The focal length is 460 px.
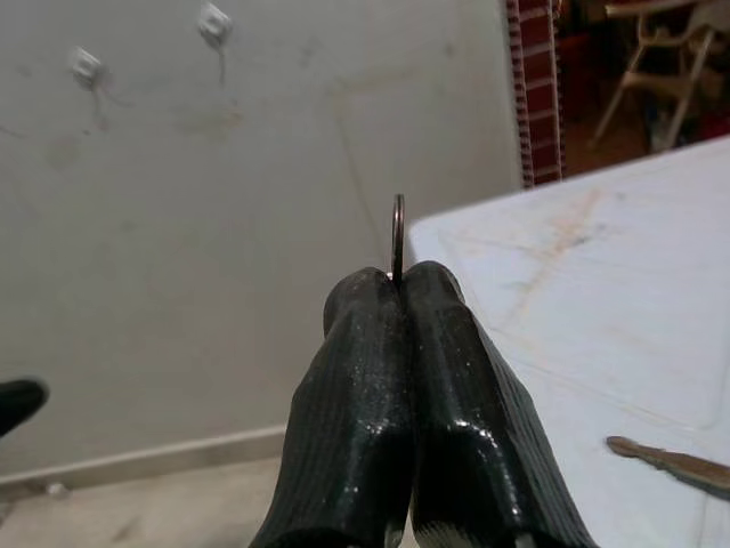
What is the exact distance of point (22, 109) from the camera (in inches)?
33.30

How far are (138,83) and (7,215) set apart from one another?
40.1 centimetres

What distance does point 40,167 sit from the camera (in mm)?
880

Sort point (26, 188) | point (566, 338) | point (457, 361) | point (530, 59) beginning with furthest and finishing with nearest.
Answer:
point (26, 188), point (530, 59), point (566, 338), point (457, 361)

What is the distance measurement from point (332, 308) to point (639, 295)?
0.874 feet

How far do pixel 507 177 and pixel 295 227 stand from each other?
0.413m

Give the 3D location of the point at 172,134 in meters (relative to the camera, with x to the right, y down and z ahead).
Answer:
(-0.356, -0.249, 0.846)

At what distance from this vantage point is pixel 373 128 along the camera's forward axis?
84.1cm

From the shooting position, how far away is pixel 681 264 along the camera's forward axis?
0.298m

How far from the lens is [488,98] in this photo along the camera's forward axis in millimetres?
807

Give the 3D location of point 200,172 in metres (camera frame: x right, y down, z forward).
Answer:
(-0.312, -0.181, 0.867)

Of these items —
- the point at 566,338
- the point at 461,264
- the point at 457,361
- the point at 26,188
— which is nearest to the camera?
the point at 457,361

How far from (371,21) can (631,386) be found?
763 millimetres

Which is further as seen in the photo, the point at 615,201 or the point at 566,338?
the point at 615,201

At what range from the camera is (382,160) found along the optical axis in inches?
33.71

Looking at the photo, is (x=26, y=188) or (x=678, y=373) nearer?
(x=678, y=373)

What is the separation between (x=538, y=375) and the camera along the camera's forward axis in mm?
250

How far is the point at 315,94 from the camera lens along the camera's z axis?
82.6 cm

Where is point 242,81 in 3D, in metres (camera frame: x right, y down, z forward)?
(-0.219, -0.335, 0.818)

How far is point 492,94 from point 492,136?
0.072 m

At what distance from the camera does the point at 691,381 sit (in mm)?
220

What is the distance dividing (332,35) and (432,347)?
0.851m

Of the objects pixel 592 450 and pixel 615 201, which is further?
pixel 615 201
